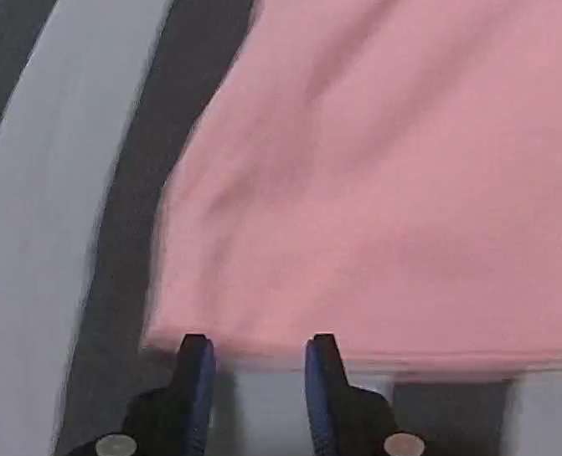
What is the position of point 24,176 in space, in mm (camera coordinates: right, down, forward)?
(-102, -20, 187)

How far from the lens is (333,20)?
0.184m

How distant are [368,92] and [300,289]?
0.072 m

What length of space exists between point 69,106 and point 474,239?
16.3cm

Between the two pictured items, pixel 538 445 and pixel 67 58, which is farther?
pixel 67 58

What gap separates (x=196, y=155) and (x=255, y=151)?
0.072ft

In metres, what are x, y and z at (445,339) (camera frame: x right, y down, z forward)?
(0.050, 0.034, 0.148)

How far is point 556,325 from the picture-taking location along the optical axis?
0.471 ft

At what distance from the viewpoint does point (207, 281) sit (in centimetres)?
16.1

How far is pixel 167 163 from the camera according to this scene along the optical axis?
18.1 cm

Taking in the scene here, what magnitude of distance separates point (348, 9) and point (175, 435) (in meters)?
0.163

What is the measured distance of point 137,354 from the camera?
0.158 m

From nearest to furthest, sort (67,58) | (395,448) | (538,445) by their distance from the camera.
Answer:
(395,448) < (538,445) < (67,58)

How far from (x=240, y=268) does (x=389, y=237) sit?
4.7 cm

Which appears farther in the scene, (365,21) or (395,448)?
(365,21)

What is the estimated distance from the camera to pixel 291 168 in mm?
169

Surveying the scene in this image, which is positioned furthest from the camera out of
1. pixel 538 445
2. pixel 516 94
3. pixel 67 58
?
pixel 67 58

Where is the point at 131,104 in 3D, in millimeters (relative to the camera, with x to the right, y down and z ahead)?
(-59, -49, 193)

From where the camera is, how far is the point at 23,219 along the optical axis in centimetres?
18.1

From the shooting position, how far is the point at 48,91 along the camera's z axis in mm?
201

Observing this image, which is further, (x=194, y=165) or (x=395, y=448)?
(x=194, y=165)

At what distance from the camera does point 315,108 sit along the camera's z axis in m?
0.174

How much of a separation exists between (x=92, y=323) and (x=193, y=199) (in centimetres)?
5.4
